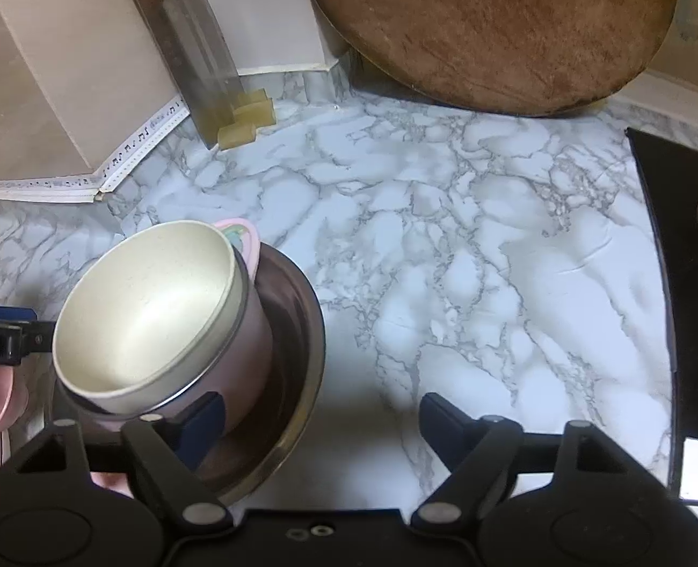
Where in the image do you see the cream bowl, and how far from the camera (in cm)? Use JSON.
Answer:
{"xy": [144, 316], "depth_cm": 20.0}

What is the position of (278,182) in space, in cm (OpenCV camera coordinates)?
(-6.8, -10.0, 38.1)

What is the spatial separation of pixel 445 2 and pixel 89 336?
0.412 meters

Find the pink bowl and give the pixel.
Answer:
(252,354)

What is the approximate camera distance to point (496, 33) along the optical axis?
0.330m

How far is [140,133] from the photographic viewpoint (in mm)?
371

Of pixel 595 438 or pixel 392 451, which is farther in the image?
pixel 392 451

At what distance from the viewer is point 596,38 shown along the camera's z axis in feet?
0.945

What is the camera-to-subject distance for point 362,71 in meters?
0.496

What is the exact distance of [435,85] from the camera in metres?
0.405

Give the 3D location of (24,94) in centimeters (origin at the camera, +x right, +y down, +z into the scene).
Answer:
(-29.9, -18.5, 25.2)

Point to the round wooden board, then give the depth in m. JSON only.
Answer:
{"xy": [493, 21], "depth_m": 0.320}

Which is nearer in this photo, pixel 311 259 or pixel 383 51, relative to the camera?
pixel 311 259

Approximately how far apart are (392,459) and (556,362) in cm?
12.0

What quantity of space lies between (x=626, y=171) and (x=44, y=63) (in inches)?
22.33

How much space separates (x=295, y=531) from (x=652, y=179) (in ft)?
1.448

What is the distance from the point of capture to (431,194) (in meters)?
0.339

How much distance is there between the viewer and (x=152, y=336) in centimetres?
19.5

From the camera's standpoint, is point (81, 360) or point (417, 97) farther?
point (417, 97)

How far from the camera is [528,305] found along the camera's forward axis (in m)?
0.258
